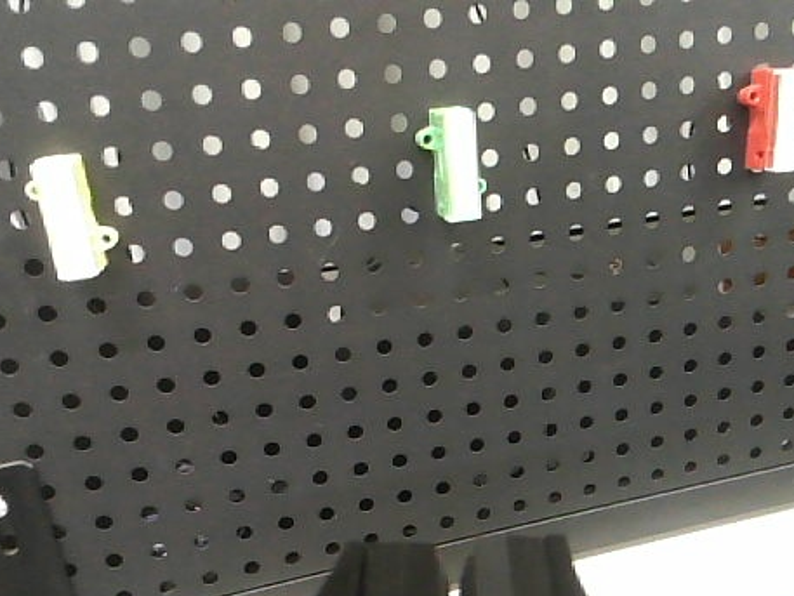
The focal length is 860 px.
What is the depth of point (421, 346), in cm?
32.3
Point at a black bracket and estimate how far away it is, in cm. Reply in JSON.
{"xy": [14, 591], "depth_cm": 30.7}
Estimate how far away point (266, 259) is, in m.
0.300
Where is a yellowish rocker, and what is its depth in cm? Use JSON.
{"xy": [70, 212], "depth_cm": 26.6}
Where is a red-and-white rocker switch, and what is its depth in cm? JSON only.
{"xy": [774, 117], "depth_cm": 31.7}
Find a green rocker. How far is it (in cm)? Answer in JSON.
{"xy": [456, 160], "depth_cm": 28.8}
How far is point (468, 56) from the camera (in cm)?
29.8
